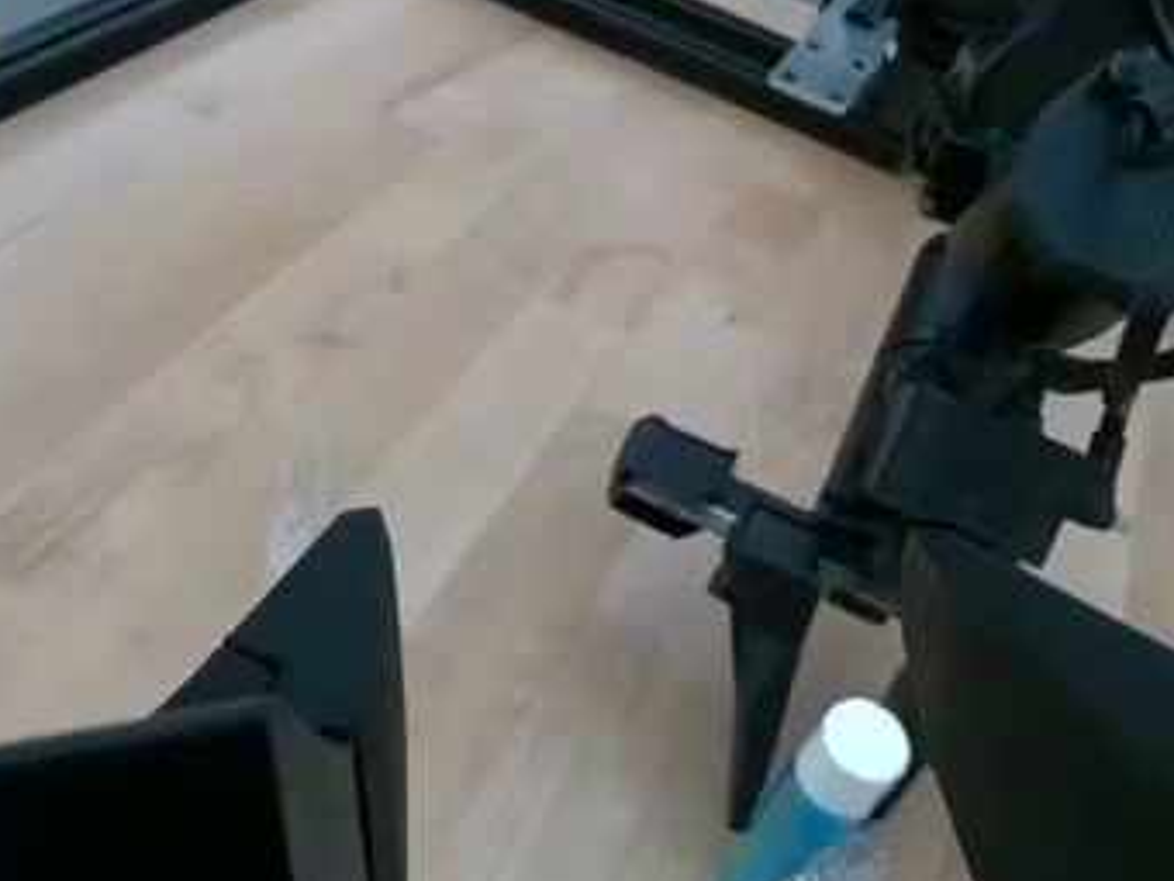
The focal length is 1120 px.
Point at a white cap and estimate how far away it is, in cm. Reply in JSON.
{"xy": [851, 761], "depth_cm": 27.5}
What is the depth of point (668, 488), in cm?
33.3
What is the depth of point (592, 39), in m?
0.702
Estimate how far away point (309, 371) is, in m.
0.449
